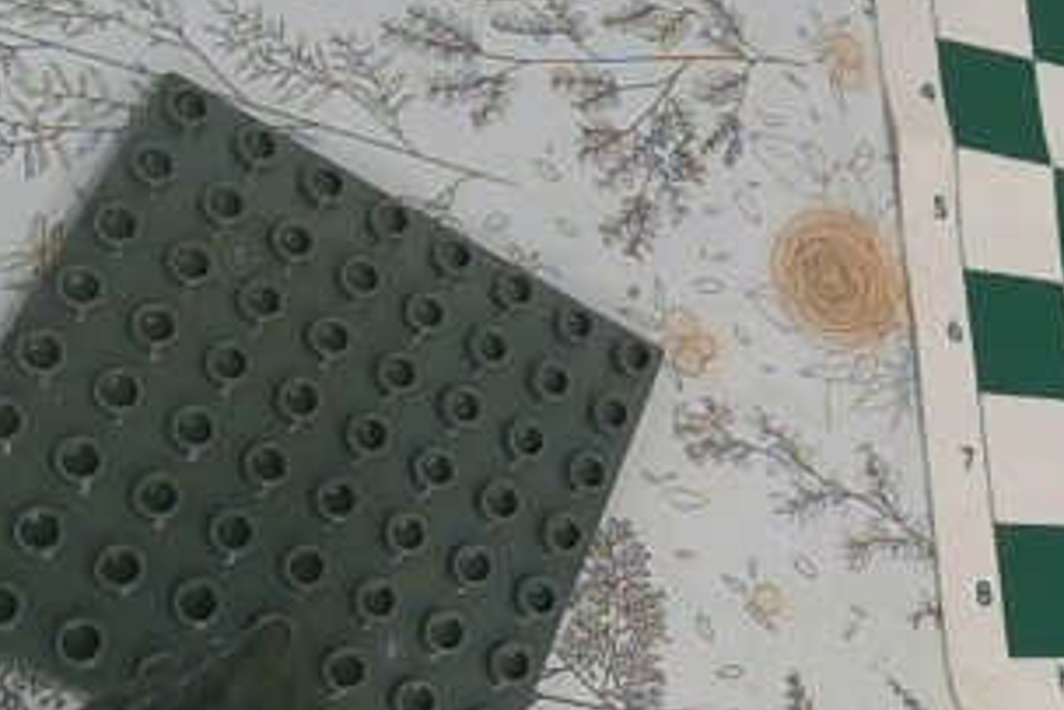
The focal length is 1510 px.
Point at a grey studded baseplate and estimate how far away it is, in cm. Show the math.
Position in the image: (288, 424)
Edges: (8, 334), (579, 572)
Apparent size = √((579 - 8)² + (572 - 334)²) = 619 px
Physical size ≈ 12.5 cm
Distance = focal length × physical size / apparent size = 1510 × 12.5 / 619 = 30.5 cm
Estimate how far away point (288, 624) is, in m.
0.300
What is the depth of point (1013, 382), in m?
0.424
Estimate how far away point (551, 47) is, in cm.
38.0
